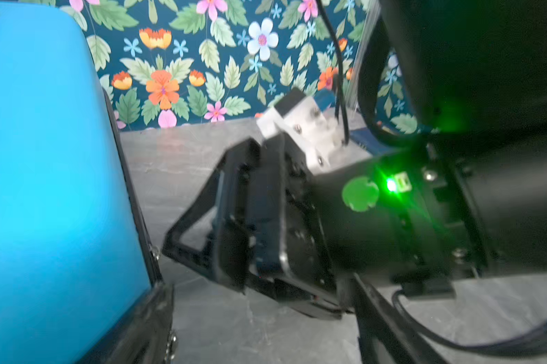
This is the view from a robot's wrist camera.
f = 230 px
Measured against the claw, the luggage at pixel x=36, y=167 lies left.
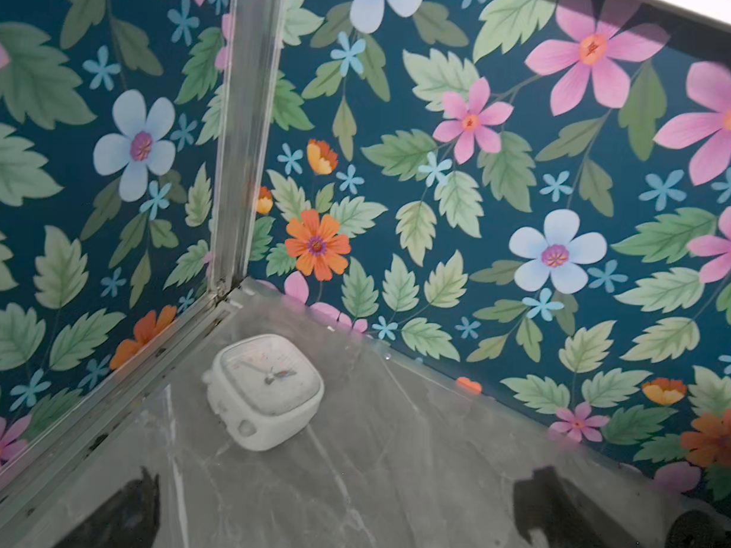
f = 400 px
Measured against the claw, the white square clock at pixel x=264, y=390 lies left.
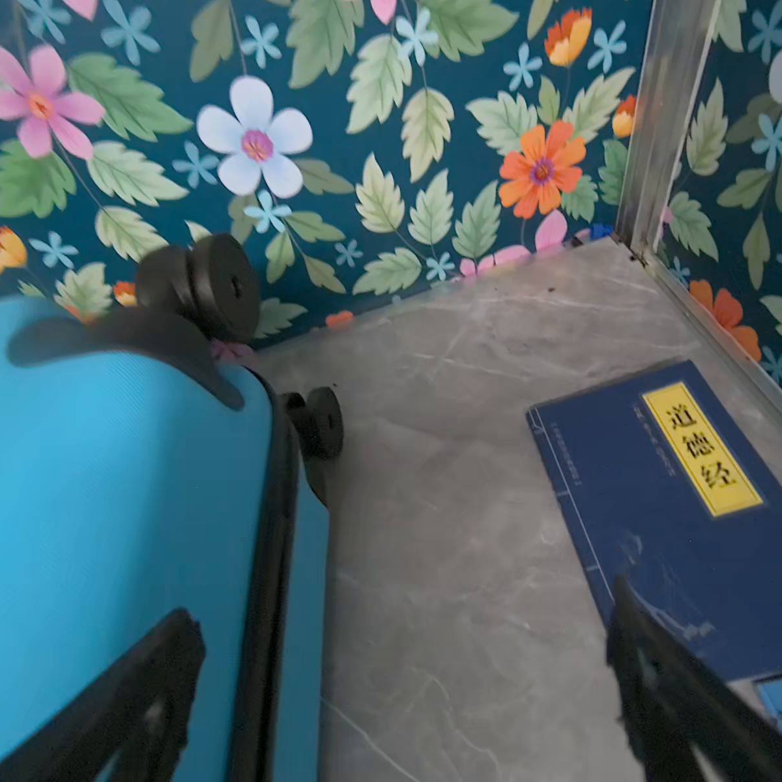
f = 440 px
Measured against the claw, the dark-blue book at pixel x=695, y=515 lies right.
